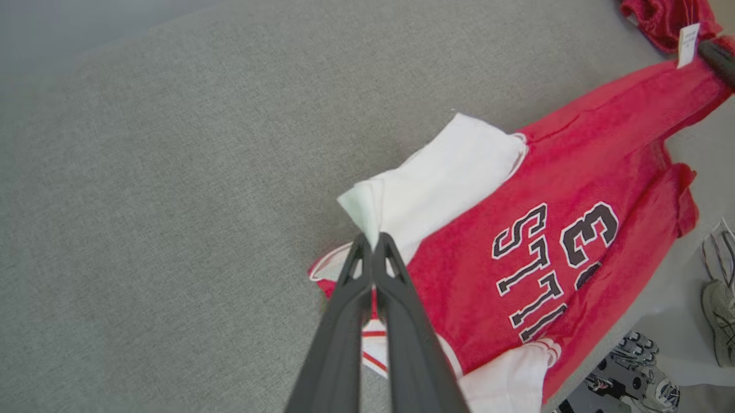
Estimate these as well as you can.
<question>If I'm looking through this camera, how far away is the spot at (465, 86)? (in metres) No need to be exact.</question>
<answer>around 0.25 m</answer>
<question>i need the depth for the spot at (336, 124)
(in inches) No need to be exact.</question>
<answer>around 9 in</answer>
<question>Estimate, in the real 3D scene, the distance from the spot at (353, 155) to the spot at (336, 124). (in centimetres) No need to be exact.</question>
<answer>around 3 cm</answer>
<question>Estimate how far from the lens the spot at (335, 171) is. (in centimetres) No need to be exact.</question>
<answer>around 21 cm</answer>
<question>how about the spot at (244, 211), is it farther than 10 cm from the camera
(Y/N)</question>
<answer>Y</answer>
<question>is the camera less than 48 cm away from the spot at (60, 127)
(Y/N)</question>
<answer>Y</answer>
